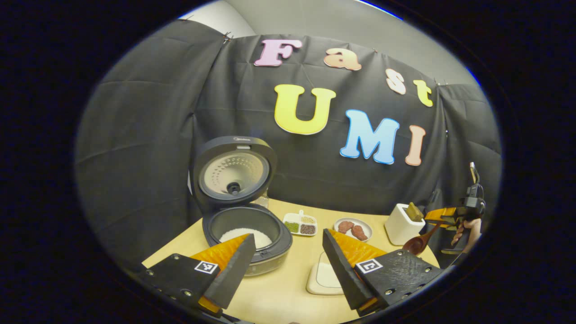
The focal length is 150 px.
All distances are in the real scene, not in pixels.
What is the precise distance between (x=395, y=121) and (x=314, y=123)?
0.570 metres

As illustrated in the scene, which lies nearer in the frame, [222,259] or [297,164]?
[222,259]

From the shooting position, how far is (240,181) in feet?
1.505

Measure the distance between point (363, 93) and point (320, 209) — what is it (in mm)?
895

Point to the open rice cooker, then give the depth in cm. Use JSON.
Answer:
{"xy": [245, 229], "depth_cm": 49.6}

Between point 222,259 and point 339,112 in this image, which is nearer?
point 222,259

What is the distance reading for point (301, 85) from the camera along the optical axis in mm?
752

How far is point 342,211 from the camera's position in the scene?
877mm

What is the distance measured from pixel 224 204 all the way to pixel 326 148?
650 mm

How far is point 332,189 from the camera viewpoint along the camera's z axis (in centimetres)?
89.7

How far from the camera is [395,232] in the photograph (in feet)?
1.723

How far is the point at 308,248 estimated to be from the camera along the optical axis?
0.521 meters

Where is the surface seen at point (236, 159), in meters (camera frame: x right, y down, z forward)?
(-0.149, -0.020, 0.390)

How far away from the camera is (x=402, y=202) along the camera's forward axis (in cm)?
86.9

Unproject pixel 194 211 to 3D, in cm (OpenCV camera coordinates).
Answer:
(-74.9, 40.6, 90.9)

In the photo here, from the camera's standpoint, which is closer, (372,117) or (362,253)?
(362,253)

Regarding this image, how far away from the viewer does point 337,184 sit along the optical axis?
0.886m

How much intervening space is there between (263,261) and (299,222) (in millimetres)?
431

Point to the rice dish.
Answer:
[325, 279]
